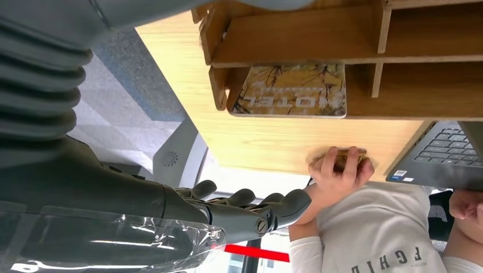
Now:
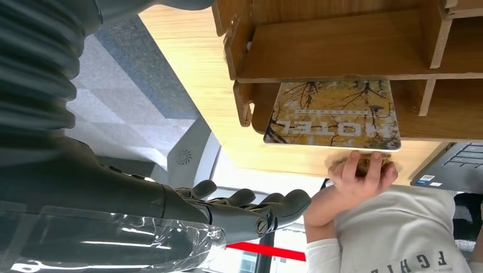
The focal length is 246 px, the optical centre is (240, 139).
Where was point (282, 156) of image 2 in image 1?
[264, 152]
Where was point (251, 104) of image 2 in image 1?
[227, 90]
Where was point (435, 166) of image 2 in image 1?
[406, 160]
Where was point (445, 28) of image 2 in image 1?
[386, 17]
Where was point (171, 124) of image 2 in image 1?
[158, 127]
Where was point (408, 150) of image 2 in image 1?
[382, 146]
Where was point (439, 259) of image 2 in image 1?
[416, 255]
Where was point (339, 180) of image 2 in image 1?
[318, 175]
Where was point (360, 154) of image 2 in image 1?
[338, 150]
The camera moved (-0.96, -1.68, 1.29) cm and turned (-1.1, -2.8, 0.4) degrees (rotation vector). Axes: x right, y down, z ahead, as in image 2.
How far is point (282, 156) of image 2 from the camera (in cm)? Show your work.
Same point in image 1: (264, 152)
Lens distortion: small
With the camera's turn undone = (264, 152) rotated by (1.1, 2.8, -0.4) degrees = (276, 147)
Disparity in y = 147 - 156 = -9 px, too small to triangulate
Depth by eye ≈ 51.8 cm
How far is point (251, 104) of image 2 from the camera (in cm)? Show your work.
Same point in image 1: (227, 90)
Lens distortion: small
With the camera's turn undone = (227, 90) rotated by (1.1, 2.8, -0.4) degrees = (239, 85)
Disparity in y = 85 - 104 = -19 px
Pixels from centre = 85 - 139 = -54 px
Depth = (focal length × move down - pixels from centre × move ahead) / disparity = (246 × (-1.68) - (-54) × 1.29) / (-19) = (-413.28 - (-69.66)) / (-19) = -343.62 / (-19) = 18.1 cm
